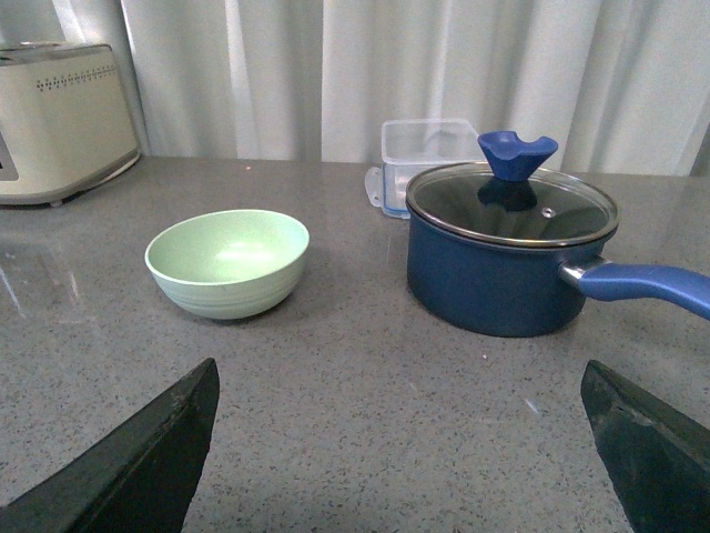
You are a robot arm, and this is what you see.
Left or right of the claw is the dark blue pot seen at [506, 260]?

right

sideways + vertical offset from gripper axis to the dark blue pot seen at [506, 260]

0.097 m right and 0.078 m down

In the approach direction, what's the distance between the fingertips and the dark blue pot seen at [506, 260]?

0.197 m

